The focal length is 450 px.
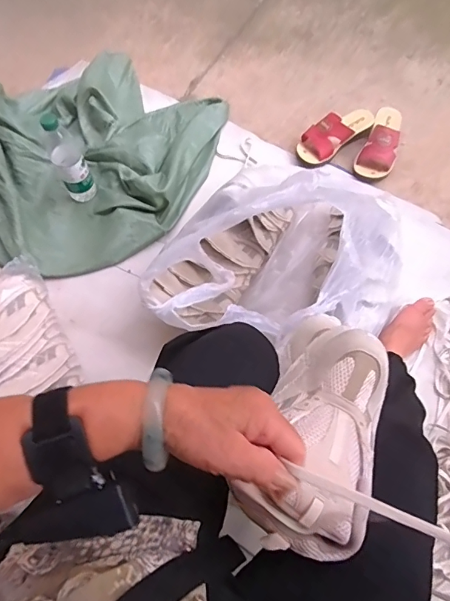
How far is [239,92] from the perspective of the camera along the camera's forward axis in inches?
46.98

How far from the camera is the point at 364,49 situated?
1.302 meters

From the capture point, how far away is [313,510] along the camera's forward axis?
35.0cm

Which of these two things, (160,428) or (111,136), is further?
(111,136)

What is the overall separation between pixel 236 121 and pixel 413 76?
0.552 m

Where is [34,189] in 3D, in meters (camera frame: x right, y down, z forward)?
(-0.450, -0.261, 1.052)

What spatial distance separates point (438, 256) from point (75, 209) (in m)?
0.817

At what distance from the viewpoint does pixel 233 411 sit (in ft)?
0.934

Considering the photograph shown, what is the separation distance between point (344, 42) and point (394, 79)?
0.196 metres

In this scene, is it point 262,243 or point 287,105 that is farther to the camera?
point 287,105

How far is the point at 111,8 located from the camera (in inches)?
53.16

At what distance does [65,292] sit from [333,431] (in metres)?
0.702

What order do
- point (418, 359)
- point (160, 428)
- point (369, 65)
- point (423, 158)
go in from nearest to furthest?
point (160, 428)
point (418, 359)
point (423, 158)
point (369, 65)

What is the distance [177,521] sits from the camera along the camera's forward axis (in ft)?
1.282

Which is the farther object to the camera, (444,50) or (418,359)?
(444,50)

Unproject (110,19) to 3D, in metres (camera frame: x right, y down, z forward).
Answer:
(-0.344, -0.839, 1.333)

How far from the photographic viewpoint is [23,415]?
0.273 meters

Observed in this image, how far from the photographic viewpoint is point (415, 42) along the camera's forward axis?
1.337 metres

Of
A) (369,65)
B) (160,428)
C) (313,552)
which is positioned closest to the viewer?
(160,428)

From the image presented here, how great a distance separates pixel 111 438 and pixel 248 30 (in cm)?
136.0

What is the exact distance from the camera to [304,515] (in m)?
0.349

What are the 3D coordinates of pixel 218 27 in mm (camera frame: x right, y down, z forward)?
(-19, -798, 1304)

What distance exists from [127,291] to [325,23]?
1.050m
